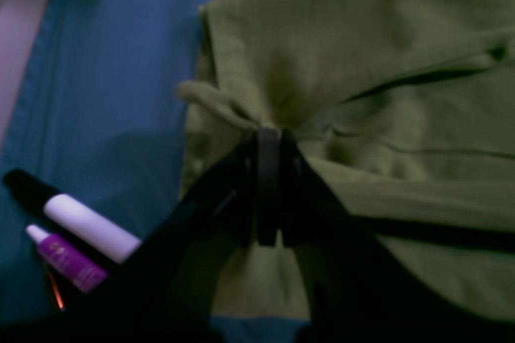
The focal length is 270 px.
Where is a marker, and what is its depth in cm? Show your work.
Pixel: (77, 219)
Edge pixels: (62, 226), (78, 201)
Size in the image = sqrt((78 - 62)^2 + (226 - 201)^2) = 30 px
Real size ≈ 1.8 cm
Distance = focal length * real size / size in the image = 270 * 1.8 / 30 = 16.2 cm
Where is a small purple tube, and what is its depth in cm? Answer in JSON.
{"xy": [67, 256], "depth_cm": 16.0}
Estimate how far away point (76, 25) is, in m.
0.207
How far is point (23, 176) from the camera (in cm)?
18.1
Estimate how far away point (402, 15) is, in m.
0.155
